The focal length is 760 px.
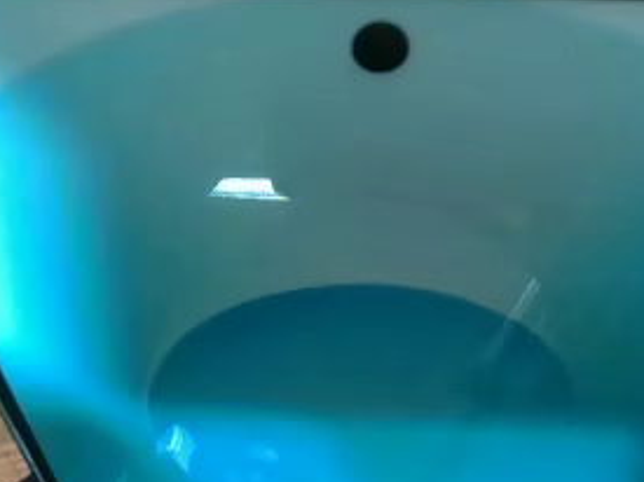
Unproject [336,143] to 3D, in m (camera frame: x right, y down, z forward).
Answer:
(0.001, -0.007, 0.056)

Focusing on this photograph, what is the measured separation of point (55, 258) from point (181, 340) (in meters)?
0.013

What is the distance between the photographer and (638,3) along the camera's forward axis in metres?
0.049

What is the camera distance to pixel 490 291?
6.4 cm

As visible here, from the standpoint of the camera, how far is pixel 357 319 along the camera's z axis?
67mm

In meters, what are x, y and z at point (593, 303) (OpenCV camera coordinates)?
(0.023, 0.005, 0.064)

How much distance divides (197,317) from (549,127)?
0.111ft

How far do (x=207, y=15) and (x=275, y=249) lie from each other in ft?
0.064

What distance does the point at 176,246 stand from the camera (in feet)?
0.206

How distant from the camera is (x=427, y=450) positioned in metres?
0.077

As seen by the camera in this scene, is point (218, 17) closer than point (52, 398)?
Yes

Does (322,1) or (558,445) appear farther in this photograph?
(558,445)

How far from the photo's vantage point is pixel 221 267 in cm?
6.4

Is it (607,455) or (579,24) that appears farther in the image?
(607,455)

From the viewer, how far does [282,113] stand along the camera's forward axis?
55mm

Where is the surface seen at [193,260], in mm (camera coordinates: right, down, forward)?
(-11, 2, 64)

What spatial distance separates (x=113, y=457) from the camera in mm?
79

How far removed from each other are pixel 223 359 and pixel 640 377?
3.8 cm

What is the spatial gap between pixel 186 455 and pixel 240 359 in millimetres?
15

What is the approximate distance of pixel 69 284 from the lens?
65 mm

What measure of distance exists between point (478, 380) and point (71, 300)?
37 mm
